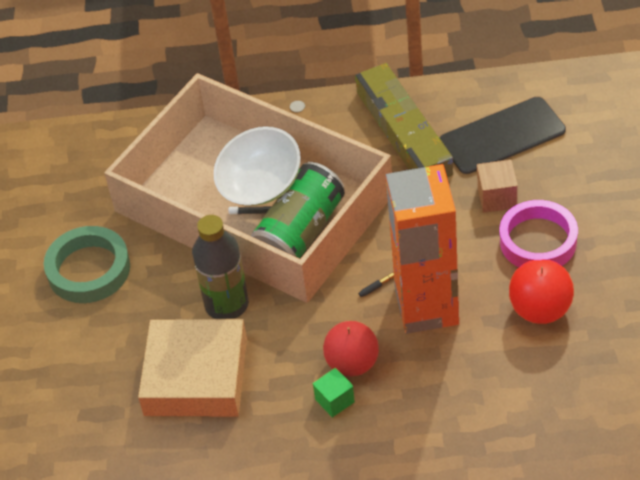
Camera-wise, the spot at pixel 177,214 or the spot at pixel 84,102, which is closer?
the spot at pixel 177,214
Camera-wise, the phone at 503,134 or the box at 424,248, which is closer?
the box
the depth at the block at 497,186?
Maybe 2.08 metres.
